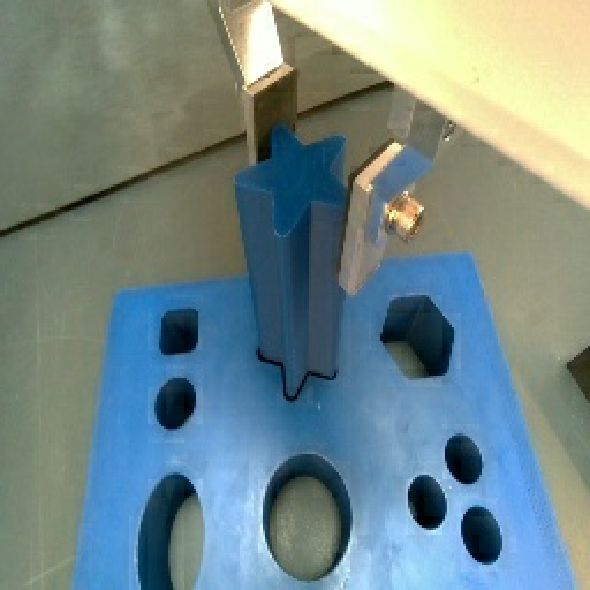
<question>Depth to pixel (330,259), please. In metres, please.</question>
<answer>0.136 m</answer>
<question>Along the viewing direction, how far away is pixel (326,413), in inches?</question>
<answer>7.6 in</answer>
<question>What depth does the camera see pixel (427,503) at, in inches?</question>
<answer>7.5 in</answer>
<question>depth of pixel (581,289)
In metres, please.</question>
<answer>0.277 m</answer>
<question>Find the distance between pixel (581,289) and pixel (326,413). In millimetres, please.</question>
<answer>230 mm</answer>
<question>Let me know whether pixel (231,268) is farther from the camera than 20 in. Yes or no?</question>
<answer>no</answer>
